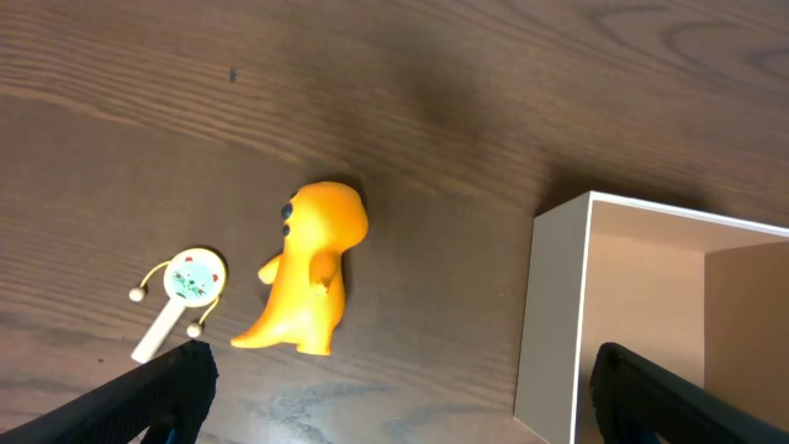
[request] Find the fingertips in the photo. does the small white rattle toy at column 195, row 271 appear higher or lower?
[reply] higher
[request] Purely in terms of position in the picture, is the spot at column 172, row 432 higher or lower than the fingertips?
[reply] lower
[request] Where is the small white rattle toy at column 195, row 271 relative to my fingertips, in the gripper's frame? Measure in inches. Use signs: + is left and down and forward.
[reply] [6.9, 4.7, 8.7]
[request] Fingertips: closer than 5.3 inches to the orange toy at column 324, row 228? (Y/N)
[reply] N
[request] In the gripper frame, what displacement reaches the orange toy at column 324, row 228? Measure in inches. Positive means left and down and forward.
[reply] [2.2, 2.7, 8.1]
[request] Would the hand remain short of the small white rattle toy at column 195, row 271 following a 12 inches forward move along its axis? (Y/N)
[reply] N
